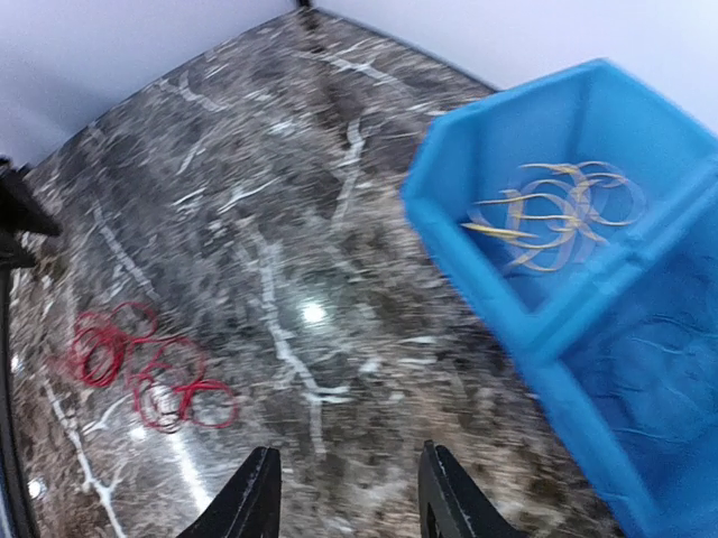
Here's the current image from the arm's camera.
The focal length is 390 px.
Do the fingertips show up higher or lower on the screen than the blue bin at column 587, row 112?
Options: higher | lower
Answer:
lower
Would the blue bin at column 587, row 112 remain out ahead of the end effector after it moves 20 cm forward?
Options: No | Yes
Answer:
Yes
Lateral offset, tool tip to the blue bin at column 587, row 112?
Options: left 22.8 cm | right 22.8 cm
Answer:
right 22.8 cm
